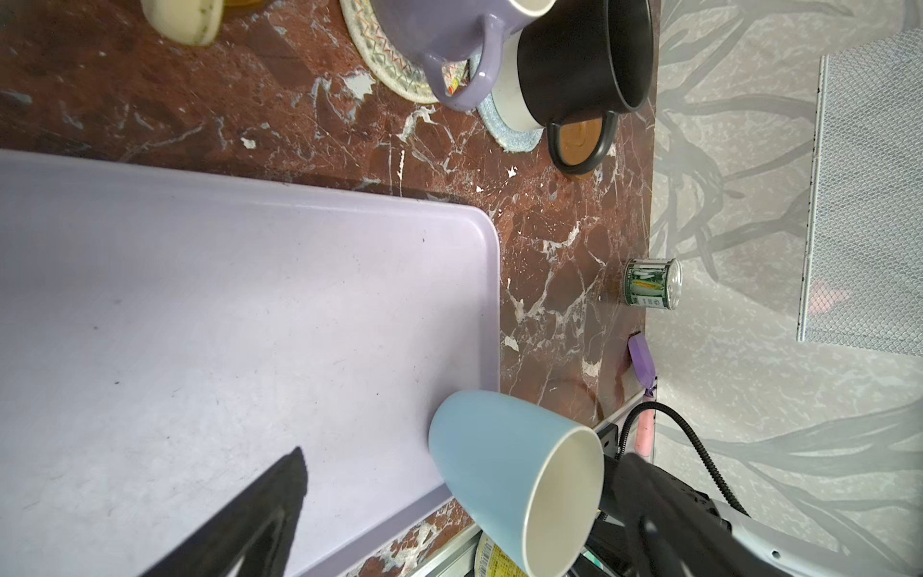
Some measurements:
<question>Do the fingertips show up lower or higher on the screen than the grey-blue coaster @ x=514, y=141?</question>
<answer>lower</answer>
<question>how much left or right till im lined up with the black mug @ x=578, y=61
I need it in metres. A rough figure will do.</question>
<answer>right: 0.08</answer>
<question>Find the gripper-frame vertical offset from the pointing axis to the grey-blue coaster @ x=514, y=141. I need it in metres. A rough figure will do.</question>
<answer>up: 0.07</answer>
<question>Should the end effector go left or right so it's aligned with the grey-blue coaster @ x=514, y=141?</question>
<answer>right</answer>
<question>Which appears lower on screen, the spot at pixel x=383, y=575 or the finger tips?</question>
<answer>the spot at pixel x=383, y=575</answer>
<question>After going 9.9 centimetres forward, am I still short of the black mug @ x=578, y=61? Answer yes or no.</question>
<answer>yes</answer>
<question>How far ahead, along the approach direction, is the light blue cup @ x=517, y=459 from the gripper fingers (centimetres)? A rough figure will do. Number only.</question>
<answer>6</answer>
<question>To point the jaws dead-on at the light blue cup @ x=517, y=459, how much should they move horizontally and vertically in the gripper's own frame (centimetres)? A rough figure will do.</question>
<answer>right: 3, then down: 8</answer>
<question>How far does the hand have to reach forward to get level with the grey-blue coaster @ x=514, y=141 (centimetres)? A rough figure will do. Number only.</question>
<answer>27</answer>
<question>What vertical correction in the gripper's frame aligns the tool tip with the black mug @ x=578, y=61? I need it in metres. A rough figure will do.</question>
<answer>up: 0.12</answer>
